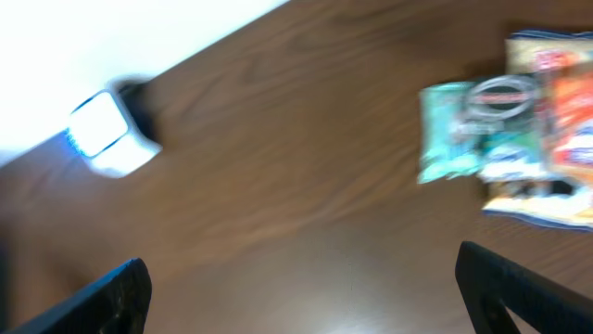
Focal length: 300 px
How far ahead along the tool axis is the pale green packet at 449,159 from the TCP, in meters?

approximately 0.255 metres

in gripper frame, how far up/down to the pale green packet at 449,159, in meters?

0.068 metres down

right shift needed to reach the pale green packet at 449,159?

yes

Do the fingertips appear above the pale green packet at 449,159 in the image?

no

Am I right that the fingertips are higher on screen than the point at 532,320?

yes

